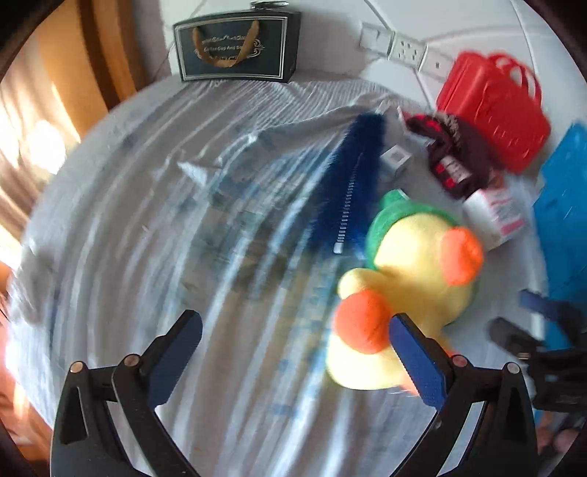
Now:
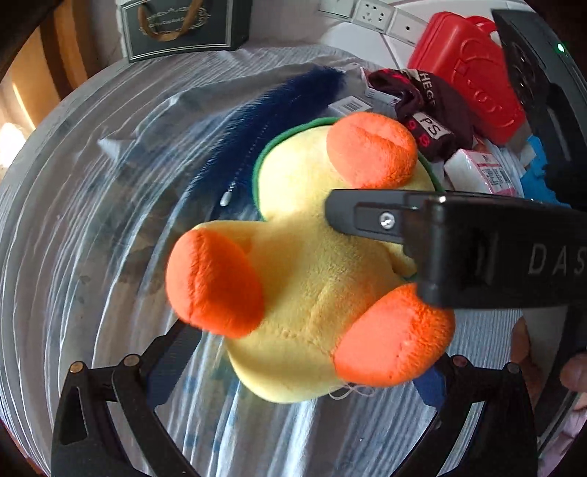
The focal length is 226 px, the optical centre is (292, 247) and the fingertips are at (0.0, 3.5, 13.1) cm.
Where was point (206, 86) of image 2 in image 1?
[279, 128]
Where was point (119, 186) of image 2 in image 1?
[214, 211]
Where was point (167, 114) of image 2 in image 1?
[248, 150]
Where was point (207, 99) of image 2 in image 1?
[280, 139]
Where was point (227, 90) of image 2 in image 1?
[296, 132]
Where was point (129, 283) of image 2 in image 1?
[240, 292]
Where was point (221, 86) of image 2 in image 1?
[291, 128]
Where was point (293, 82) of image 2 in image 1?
[353, 131]
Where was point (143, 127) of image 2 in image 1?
[226, 158]
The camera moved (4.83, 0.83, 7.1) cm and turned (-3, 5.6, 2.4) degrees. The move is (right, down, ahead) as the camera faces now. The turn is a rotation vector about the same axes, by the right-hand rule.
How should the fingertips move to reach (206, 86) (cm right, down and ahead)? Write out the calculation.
In image 1: (279, 128)
Lens distortion: too large to triangulate
Estimated depth: about 20.3 cm
Right of the camera: about -10.2 cm
Down from the camera: about -19.1 cm
Offset = (right, down, depth) - fingertips = (-10.2, -19.1, 20.3) - (0.0, 3.5, 13.1) = (-10.2, -22.6, 7.2) cm
Between the fingers? no
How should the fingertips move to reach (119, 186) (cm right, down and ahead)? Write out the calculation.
In image 1: (214, 211)
Lens distortion: too large to triangulate
Estimated depth: about 15.9 cm
Right of the camera: about -16.2 cm
Down from the camera: about -5.7 cm
Offset = (right, down, depth) - fingertips = (-16.2, -5.7, 15.9) - (0.0, 3.5, 13.1) = (-16.2, -9.2, 2.8) cm
Between the fingers? no
